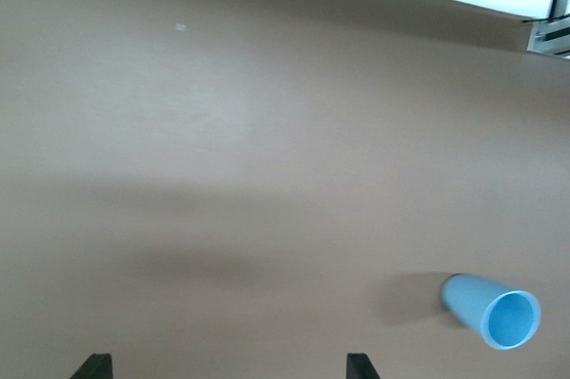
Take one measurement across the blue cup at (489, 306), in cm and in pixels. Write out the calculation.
Physical size ≈ 7.7 cm
Edge pixels: (480, 336), (497, 283)
Size in the image = √((497 - 480)² + (336 - 283)²) = 56 px
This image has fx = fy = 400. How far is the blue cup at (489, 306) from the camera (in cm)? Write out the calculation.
Depth = focal length × physical size / size in the image = 400 × 7.7 / 56 = 55.0 cm
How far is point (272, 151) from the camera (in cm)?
52.8
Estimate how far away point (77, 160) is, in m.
0.490
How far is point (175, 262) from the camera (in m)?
0.534
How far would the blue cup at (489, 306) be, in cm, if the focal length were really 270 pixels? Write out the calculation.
Depth = focal length × physical size / size in the image = 270 × 7.7 / 56 = 37.1 cm
